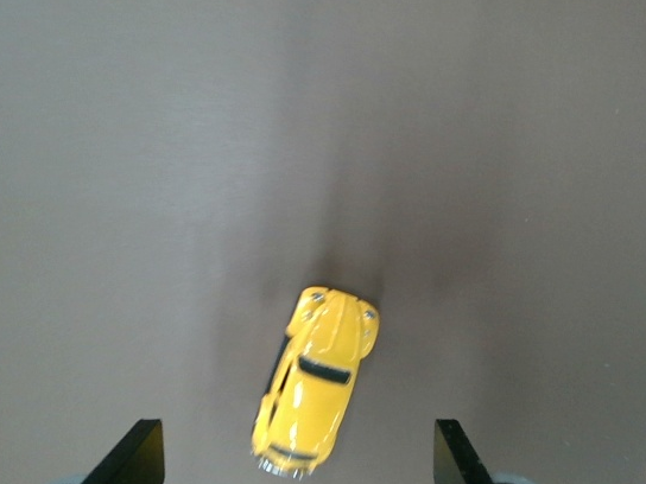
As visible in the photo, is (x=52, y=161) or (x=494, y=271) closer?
(x=52, y=161)

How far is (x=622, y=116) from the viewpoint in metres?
0.266

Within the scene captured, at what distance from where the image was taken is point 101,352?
0.843 ft

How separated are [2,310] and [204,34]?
0.606 feet

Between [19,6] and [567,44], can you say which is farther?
[567,44]

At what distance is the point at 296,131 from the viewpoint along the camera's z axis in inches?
9.97

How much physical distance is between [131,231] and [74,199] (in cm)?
3.4

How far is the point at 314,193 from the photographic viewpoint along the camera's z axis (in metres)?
0.257

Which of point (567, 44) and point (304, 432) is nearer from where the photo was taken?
point (304, 432)

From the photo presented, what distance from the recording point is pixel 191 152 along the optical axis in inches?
9.85

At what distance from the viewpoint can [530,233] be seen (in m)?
0.269

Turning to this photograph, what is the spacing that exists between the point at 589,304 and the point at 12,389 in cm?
34.0

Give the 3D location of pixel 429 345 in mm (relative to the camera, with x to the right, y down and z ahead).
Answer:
(63, 62, 272)

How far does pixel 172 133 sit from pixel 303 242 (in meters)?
0.091

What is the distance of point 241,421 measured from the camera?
0.268m

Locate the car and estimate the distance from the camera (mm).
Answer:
(314, 379), 235 mm

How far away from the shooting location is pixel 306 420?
237 mm

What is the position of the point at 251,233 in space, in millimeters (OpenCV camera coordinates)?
(-40, -5, 257)
